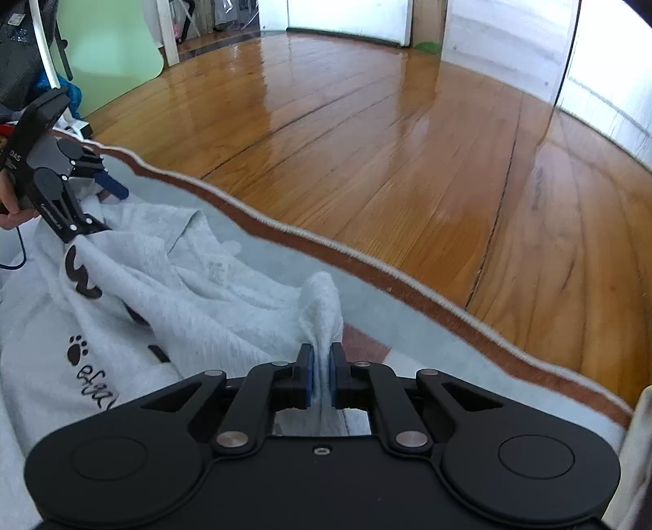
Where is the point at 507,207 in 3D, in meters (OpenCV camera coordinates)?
(0.243, -0.095, 0.327)

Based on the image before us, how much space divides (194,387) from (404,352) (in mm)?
177

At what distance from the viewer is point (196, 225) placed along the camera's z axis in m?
0.261

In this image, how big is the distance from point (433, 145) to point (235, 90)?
467 millimetres

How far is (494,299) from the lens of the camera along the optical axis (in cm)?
24.8

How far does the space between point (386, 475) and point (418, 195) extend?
337 mm

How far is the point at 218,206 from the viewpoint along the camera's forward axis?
32.1 centimetres

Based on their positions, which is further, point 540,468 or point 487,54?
point 487,54

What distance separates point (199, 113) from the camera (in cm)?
50.5

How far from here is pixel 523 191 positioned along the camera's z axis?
0.351m

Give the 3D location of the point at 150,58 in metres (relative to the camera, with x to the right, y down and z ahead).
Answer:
(-0.592, -0.771, 0.702)

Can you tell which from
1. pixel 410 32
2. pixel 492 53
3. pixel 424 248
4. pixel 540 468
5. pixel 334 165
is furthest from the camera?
pixel 410 32

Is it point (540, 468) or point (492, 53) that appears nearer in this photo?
point (540, 468)

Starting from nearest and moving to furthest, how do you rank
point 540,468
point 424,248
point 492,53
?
point 540,468 → point 424,248 → point 492,53

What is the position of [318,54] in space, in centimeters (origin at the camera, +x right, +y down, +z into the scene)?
(-0.4, -74.7, 78.4)

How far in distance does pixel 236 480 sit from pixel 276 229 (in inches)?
10.66

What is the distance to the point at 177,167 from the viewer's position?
0.383m

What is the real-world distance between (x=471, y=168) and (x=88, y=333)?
491 mm

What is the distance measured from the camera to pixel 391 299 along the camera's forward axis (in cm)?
25.0

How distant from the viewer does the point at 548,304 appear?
243 millimetres

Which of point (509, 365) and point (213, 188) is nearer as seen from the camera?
point (509, 365)

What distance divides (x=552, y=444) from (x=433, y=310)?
206mm

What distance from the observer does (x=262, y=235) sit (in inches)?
11.60
